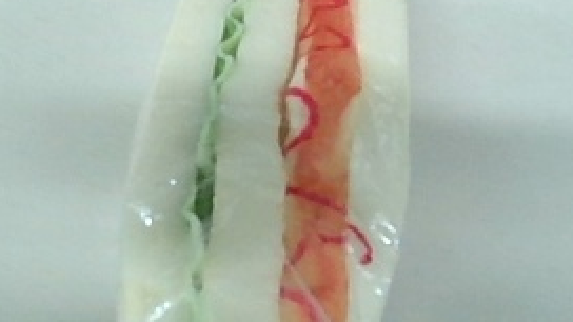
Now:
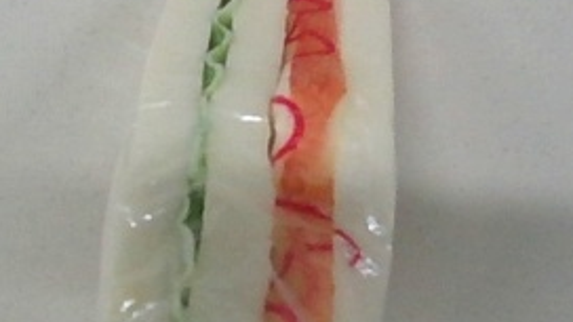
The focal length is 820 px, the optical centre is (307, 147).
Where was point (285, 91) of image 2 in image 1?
moved
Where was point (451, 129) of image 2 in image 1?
[528, 163]
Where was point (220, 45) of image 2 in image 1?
moved
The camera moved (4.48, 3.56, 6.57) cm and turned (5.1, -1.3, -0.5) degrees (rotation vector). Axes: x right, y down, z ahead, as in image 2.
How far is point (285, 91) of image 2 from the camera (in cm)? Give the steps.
Same point in image 1: it moved, so can't triangulate
Depth by eye ≈ 14.4 cm
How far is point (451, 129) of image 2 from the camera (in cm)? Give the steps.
Same point in image 1: (528, 163)
Lens distortion: small
Without the rotation = (528, 163) rotated by (-5.1, 1.3, 0.5) degrees = (549, 239)
Disparity in y = 239 − 129 = 110 px
Pixels from centre = 239 − 147 = 92 px
Depth = (focal length × move down − pixels from centre × move ahead) ÷ disparity = (820 × 3.56 − 92 × 6.57) ÷ 110 = (2919.2 − 604.44) ÷ 110 = 2314.76 ÷ 110 = 21.0 cm
